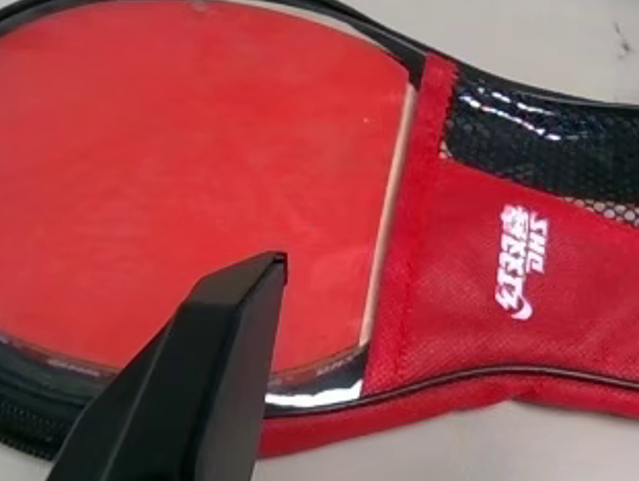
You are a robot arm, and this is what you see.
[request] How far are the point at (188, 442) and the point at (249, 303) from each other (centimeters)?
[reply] Approx. 2.8 centimeters
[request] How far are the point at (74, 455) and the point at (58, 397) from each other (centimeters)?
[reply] Approx. 13.0 centimeters
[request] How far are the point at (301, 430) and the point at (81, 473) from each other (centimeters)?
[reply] Approx. 13.5 centimeters
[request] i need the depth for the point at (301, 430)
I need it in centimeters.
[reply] Approx. 21.1 centimeters
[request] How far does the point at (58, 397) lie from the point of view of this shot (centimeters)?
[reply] Approx. 20.6 centimeters
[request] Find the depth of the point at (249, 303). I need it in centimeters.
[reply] Approx. 10.7 centimeters
